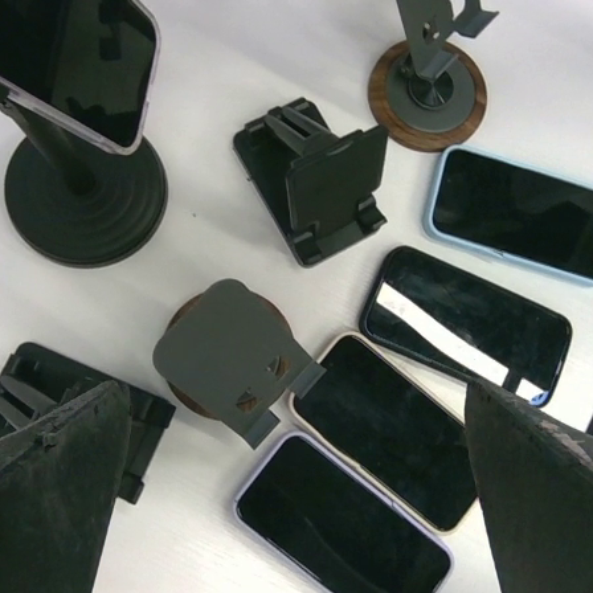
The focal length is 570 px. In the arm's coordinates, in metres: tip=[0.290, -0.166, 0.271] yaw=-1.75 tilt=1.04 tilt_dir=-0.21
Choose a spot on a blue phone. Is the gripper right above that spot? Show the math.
Blue phone: pixel (510, 212)
Going straight down, the gripper lands at: (281, 402)
Gap right in the image ≈ 0.174 m
Gap up in the image ≈ 0.140 m
Image right, in the arm's axes = (cos(yaw), sin(yaw)) = (cos(-1.75), sin(-1.75)) = (-0.178, -0.984)
Image up, in the arm's axes = (-sin(yaw), cos(yaw)) = (0.984, -0.178)
Move = gap right * image right + gap up * image up = 0.174 * (-0.178, -0.984) + 0.140 * (0.984, -0.178) = (0.107, -0.196) m
Target = tip + move = (0.290, -0.166) + (0.107, -0.196) = (0.397, -0.362) m
Length of the move = sqrt(0.107^2 + (-0.196)^2) = 0.223 m
Lined up (within 0.02 m)? 0.223 >= 0.02, so no
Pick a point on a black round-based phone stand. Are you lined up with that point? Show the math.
Black round-based phone stand: pixel (89, 225)
Going straight down, the gripper lands at: (281, 402)
Gap right in the image ≈ -0.133 m
Gap up in the image ≈ 0.121 m
Image right, in the arm's axes = (cos(yaw), sin(yaw)) = (cos(-1.75), sin(-1.75)) = (-0.178, -0.984)
Image up, in the arm's axes = (-sin(yaw), cos(yaw)) = (0.984, -0.178)
Move = gap right * image right + gap up * image up = -0.133 * (-0.178, -0.984) + 0.121 * (0.984, -0.178) = (0.143, 0.109) m
Target = tip + move = (0.290, -0.166) + (0.143, 0.109) = (0.433, -0.057) m
Length of the move = sqrt(0.143^2 + 0.109^2) = 0.180 m
Lined up (within 0.02 m)? 0.180 >= 0.02, so no
